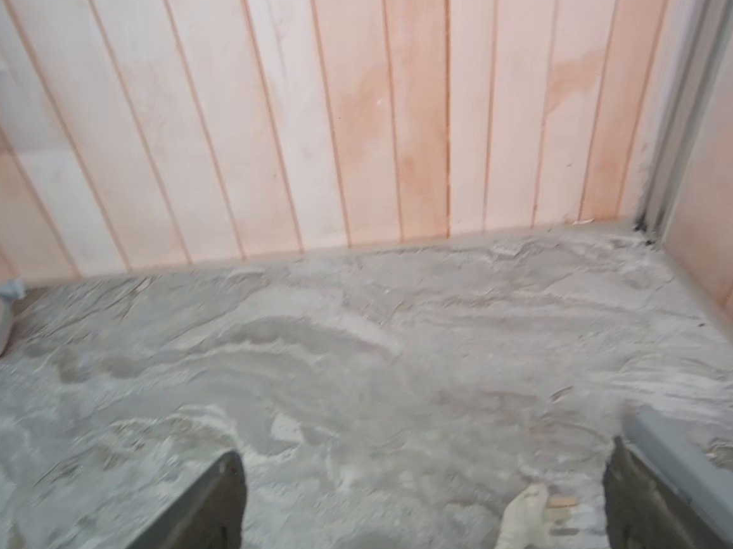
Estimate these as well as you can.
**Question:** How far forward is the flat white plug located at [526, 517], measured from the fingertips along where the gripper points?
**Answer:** Approximately 117 mm.

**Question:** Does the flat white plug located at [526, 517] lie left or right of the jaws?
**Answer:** Right.

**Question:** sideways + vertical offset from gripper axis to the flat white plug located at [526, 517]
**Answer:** 66 mm to the right, 204 mm down.

